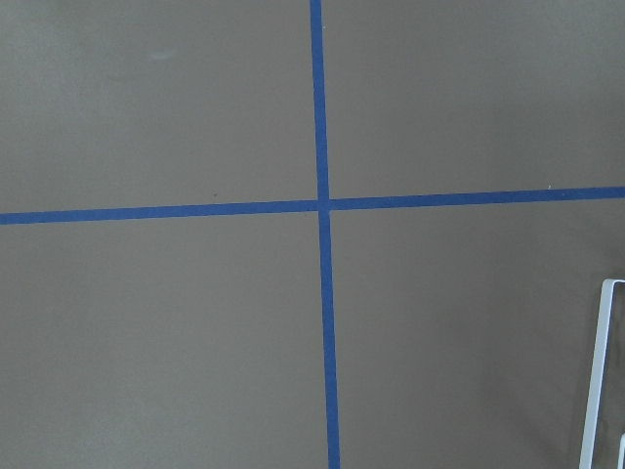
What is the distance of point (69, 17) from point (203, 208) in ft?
0.720

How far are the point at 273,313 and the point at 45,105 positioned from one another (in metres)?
0.285

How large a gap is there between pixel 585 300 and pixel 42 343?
0.486 m

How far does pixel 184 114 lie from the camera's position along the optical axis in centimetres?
41.2

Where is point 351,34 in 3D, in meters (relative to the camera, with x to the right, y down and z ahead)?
(0.035, -0.181, 0.407)

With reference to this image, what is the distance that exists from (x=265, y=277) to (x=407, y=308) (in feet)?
0.424

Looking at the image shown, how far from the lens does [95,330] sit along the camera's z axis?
411mm

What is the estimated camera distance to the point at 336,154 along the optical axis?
405 mm

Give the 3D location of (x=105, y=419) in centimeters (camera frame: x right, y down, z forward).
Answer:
(-18.7, 16.6, 40.9)

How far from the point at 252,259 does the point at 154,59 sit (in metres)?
0.204

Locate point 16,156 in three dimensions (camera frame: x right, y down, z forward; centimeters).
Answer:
(-27.4, -7.4, 41.8)

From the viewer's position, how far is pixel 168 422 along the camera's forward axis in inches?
16.00

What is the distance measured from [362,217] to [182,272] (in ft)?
0.556

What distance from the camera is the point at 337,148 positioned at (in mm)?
405

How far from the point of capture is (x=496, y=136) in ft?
1.310

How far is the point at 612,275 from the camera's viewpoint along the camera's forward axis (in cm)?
39.2

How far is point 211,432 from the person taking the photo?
40.4 centimetres

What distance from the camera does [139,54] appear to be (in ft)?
1.362
